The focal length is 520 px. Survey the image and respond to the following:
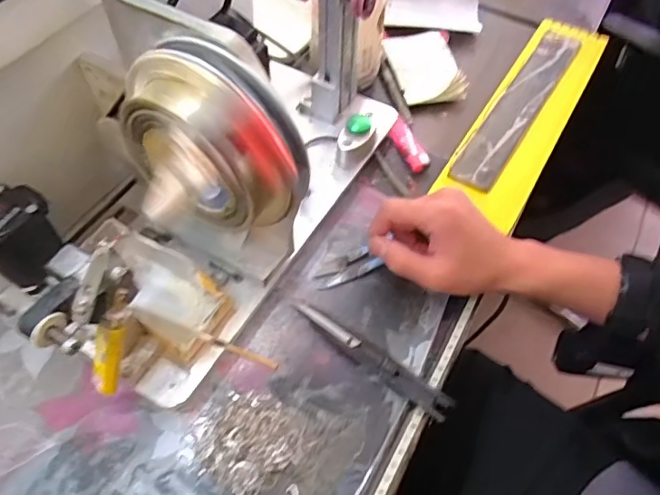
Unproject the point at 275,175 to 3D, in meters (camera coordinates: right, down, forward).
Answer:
(-0.028, -0.037, 0.262)

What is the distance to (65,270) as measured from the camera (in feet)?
0.958

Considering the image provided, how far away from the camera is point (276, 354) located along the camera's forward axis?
39.9cm

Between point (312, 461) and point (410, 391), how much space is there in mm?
87

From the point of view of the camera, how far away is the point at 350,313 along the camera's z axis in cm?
42.2

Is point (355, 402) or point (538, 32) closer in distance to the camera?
point (355, 402)

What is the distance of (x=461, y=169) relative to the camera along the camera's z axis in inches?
19.21

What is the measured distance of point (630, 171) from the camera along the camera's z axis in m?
0.847

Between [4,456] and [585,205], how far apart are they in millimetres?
1090

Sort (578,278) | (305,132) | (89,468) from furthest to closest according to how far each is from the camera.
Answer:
(305,132)
(578,278)
(89,468)

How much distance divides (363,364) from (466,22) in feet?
1.538

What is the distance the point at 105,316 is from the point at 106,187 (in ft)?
0.644

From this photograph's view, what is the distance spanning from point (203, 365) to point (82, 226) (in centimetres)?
17.0

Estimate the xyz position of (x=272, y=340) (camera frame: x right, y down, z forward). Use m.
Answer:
(-0.046, 0.073, 0.408)

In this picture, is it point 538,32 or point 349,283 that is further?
point 538,32

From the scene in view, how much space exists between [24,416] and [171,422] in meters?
0.106

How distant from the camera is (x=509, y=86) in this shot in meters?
0.575

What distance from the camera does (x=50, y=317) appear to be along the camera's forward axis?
26.8cm

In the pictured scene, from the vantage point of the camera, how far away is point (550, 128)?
0.594m

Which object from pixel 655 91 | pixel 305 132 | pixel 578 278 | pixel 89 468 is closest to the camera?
pixel 89 468

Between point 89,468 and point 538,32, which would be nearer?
point 89,468

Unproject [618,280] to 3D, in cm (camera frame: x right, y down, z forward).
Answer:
(22.0, 2.5, 39.3)

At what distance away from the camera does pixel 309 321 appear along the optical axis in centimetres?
41.2
